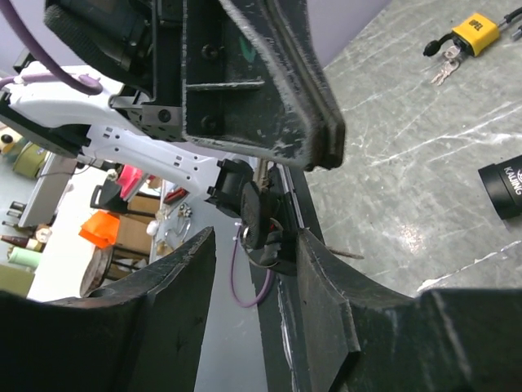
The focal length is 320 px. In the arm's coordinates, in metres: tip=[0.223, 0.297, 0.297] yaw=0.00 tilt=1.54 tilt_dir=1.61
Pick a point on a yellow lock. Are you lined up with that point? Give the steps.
Yellow lock: pixel (477, 32)
Where the gripper would land, going straight down: (480, 337)
Offset right in the picture: about 0.133 m
Offset up in the picture: about 0.339 m
Picture right, in the arm's axes = (cos(yaw), sin(yaw)) = (cos(0.00), sin(0.00)) = (1.000, 0.000)
Picture up, in the arm's axes = (-sin(yaw), cos(yaw)) = (0.000, 1.000)
Move = offset right * picture right + offset up * picture up = 0.133 * (1.000, 0.000) + 0.339 * (0.000, 1.000) = (0.133, 0.339) m
Goal = tip + move = (0.223, 0.297) + (0.133, 0.339) = (0.356, 0.636) m
Distance to move = sqrt(0.133^2 + 0.339^2) = 0.364 m
Lined up (within 0.02 m)? 0.364 >= 0.02, so no
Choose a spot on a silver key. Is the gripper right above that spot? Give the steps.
Silver key: pixel (450, 65)
Where the gripper would land, going straight down: (480, 337)
Offset right in the picture: about 0.090 m (measured in the arm's xy plane; from this camera angle, the point appears left of the landing spot)
Offset up in the picture: about 0.341 m
Picture right, in the arm's axes = (cos(yaw), sin(yaw)) = (cos(0.00), sin(0.00)) = (1.000, 0.000)
Picture up, in the arm's axes = (-sin(yaw), cos(yaw)) = (0.000, 1.000)
Move = offset right * picture right + offset up * picture up = 0.090 * (1.000, 0.000) + 0.341 * (0.000, 1.000) = (0.090, 0.341) m
Goal = tip + move = (0.223, 0.297) + (0.090, 0.341) = (0.313, 0.638) m
Distance to move = sqrt(0.090^2 + 0.341^2) = 0.353 m
Lined up (within 0.02 m)? 0.353 >= 0.02, so no
